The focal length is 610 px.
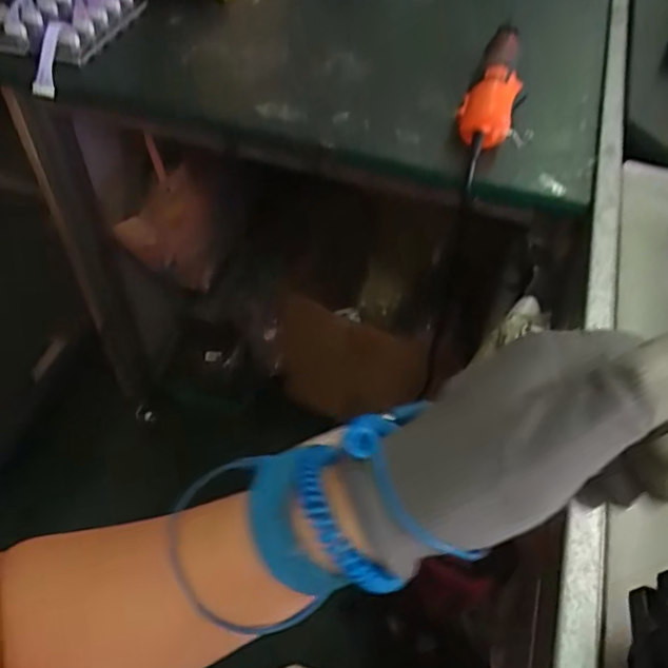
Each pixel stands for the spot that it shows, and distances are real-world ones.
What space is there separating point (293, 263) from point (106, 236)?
31.6 cm

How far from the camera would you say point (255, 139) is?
63.7 cm

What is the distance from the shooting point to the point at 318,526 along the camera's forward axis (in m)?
0.222

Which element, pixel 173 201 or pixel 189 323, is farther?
pixel 189 323

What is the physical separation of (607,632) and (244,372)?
944 millimetres

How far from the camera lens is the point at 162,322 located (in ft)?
3.788

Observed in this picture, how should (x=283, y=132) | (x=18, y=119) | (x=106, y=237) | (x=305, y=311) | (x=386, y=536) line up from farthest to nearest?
(x=305, y=311) > (x=106, y=237) > (x=18, y=119) > (x=283, y=132) > (x=386, y=536)

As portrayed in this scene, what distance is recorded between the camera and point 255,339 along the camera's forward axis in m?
1.143

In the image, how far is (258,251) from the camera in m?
1.053

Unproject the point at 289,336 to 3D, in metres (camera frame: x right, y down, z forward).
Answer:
(-0.082, 0.005, 1.123)

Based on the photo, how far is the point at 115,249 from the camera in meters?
1.001

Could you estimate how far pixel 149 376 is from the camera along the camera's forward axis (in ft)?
4.083

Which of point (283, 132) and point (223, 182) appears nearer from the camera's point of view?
point (283, 132)

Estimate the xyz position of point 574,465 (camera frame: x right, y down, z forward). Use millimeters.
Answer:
(73, 40, 185)

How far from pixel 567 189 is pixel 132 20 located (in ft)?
1.623

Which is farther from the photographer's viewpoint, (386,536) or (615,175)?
(615,175)

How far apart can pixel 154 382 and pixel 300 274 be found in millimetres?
396

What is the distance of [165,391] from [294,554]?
1.096 meters

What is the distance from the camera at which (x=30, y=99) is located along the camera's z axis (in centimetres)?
69.6

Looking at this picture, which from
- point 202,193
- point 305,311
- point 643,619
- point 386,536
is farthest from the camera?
point 305,311

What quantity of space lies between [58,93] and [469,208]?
47.6 cm

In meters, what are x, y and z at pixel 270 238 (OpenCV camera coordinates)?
(-0.108, -0.161, 1.033)

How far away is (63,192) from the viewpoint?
3.042 ft
